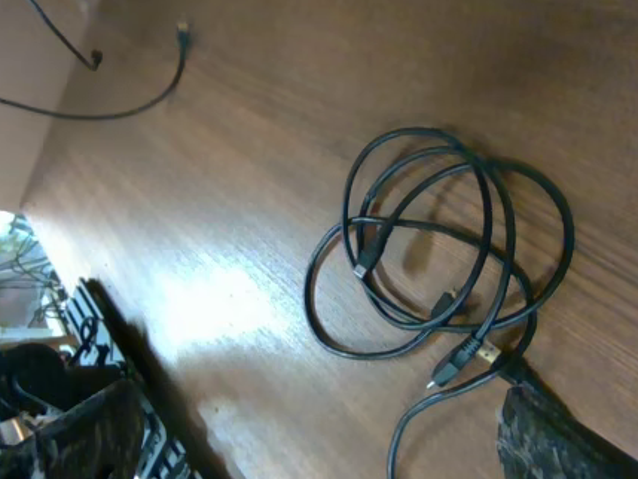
What depth does the camera see the spot at pixel (418,106) at in cm?
The camera sees the spot at pixel (418,106) at a depth of 38.8cm.
Tell me the distance from the camera to the spot at pixel (191,469). Report lengths in cm.
Along the camera's viewing axis, the spot at pixel (191,469) is 46.5cm out.
Say the depth of the spot at pixel (394,272). Report lengths in cm.
The range from the camera to the spot at pixel (394,272) is 37.9cm.
Depth of the spot at pixel (525,473) from the viewer in cm?
The z-distance from the camera to the spot at pixel (525,473) is 8.4cm.
Checking: how far is the spot at pixel (394,272) from the spot at pixel (562,475) in cm?
distance from the spot at pixel (394,272) to the spot at pixel (562,475) is roughly 30.8cm
